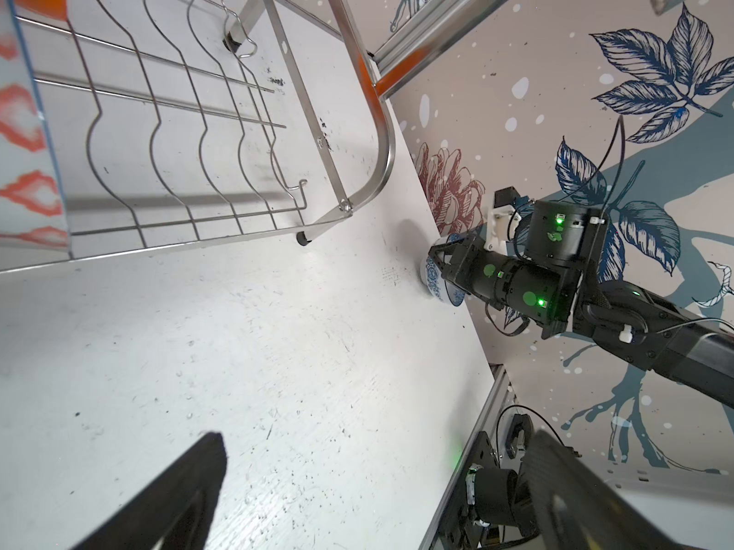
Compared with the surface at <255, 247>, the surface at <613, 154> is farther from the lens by 215 millimetres.
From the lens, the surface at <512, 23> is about 574 millimetres away.
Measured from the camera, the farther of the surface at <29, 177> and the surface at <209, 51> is the surface at <209, 51>.
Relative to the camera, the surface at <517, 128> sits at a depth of 605 millimetres.
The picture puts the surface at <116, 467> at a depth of 193 millimetres.
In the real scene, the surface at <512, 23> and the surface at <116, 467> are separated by 801 millimetres, point to point.
